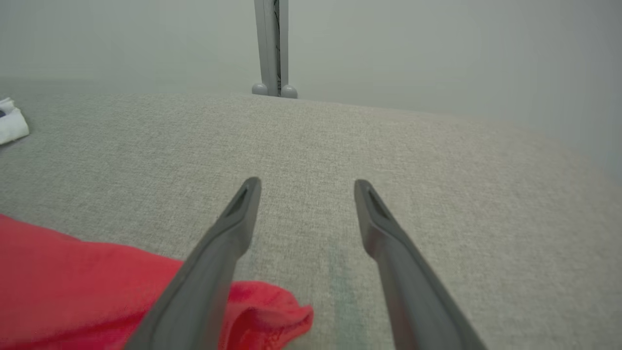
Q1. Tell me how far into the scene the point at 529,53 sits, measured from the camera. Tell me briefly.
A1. 42.5 cm.

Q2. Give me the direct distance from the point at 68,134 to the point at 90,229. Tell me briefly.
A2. Just about 12.5 cm.

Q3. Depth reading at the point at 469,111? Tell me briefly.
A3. About 52.2 cm from the camera.

